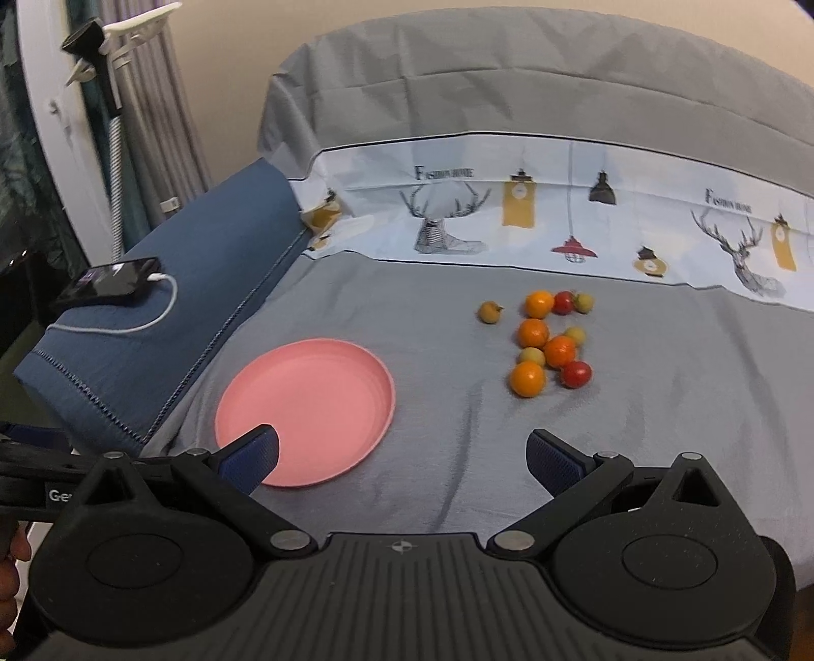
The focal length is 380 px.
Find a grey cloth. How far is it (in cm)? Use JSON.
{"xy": [710, 372], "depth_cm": 36.0}
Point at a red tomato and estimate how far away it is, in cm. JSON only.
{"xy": [578, 372], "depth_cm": 37.8}
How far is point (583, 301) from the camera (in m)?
0.466
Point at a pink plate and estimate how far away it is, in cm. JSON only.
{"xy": [326, 395], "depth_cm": 41.4}
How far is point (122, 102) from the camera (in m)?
0.540
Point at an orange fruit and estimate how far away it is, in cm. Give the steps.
Pixel: (527, 380)
Edge pixels: (518, 394), (537, 364)
Size in the image = √((537 - 518)² + (394 - 364)²) = 36 px
True size ≈ 3.7 cm
Depth = focal length · true size / size in the image = 380 · 3.7 / 36 = 39.1 cm
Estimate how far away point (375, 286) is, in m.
0.574
